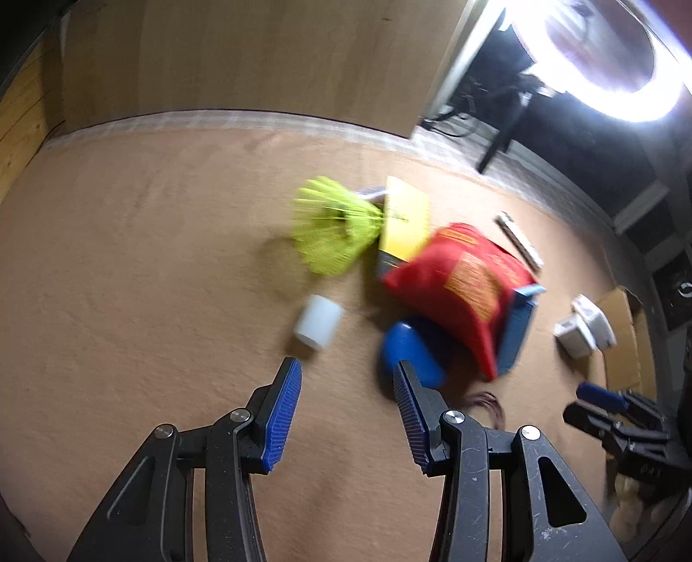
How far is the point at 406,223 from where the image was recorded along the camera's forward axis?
0.645 ft

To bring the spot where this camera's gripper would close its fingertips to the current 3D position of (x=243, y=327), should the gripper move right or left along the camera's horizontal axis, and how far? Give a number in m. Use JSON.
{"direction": "left", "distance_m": 0.063}

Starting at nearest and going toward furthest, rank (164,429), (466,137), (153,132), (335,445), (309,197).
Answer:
(164,429)
(335,445)
(309,197)
(153,132)
(466,137)

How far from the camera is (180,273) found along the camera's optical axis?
15.6 cm

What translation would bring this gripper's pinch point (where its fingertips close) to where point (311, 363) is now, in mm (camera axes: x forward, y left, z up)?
(26, 21, -7)

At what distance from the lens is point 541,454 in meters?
0.05

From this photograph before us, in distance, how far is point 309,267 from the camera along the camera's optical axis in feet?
0.60

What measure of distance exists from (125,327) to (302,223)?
144 mm

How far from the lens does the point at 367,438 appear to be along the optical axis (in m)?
0.14

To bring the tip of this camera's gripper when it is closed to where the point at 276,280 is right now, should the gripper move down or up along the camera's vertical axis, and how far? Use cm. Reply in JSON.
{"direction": "up", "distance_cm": 4.5}

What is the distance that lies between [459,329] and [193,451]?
0.15 meters

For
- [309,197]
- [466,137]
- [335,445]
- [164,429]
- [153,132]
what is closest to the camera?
[164,429]

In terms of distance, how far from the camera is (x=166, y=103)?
21.4cm

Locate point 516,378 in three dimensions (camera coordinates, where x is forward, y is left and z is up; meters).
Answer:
(0.191, -0.149, -0.073)

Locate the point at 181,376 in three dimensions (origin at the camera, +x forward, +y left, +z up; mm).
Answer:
(131, 98, -48)

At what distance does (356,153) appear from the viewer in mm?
254

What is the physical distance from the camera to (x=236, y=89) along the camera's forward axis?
226 mm

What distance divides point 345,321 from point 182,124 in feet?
0.96

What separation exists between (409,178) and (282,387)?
245 millimetres

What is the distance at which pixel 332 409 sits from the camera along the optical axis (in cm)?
14.8

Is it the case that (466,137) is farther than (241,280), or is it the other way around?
(466,137)

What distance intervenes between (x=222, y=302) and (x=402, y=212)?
146 millimetres

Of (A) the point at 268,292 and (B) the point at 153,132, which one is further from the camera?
(B) the point at 153,132

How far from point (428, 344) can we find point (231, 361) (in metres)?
0.12

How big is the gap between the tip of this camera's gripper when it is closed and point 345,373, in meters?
0.03

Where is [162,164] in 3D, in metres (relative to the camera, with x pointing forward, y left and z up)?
(0.188, 0.177, 0.126)
